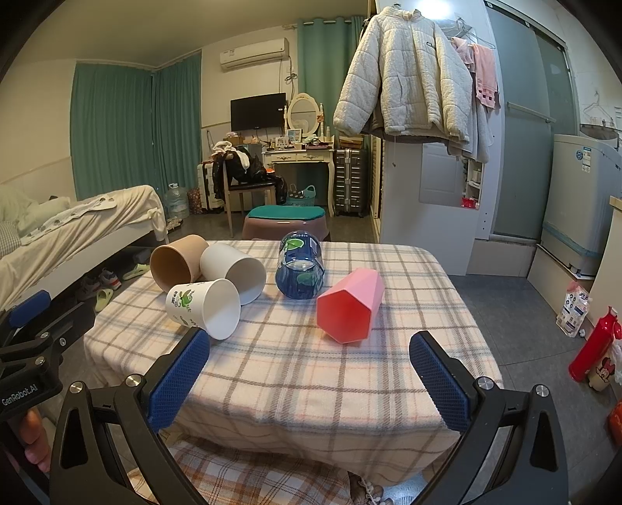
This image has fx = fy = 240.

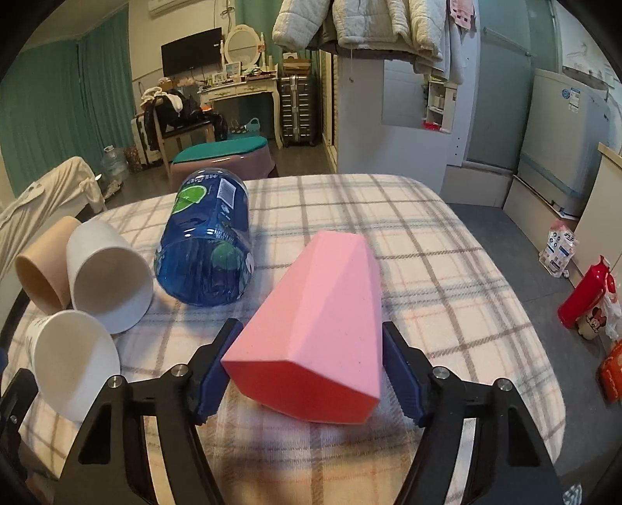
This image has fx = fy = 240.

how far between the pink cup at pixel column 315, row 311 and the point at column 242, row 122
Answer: 8.2 feet
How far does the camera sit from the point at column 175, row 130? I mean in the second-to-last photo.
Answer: 9.1 feet
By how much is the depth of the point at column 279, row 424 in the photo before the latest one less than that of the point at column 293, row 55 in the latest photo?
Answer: 5.0 feet
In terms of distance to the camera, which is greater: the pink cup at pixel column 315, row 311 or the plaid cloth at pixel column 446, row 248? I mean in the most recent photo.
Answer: the plaid cloth
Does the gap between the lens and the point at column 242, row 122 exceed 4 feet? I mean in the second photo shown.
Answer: yes
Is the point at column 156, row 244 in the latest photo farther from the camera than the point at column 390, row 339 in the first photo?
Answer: no
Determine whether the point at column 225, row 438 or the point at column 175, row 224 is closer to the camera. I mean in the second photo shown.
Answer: the point at column 225, row 438
